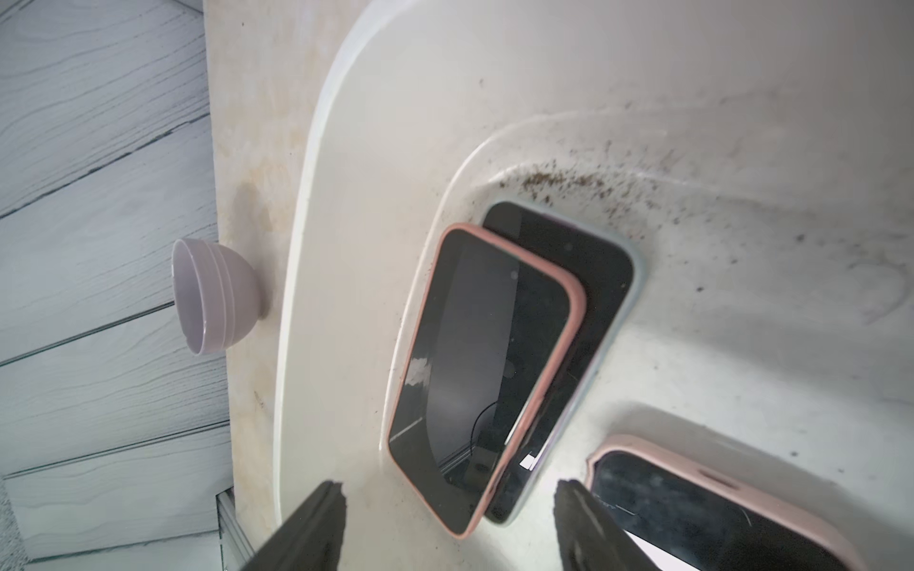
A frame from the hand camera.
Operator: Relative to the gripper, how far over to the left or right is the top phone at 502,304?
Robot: right 2.2 cm
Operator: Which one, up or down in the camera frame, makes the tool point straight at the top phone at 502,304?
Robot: up
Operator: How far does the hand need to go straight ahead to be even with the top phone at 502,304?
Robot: 6.5 cm
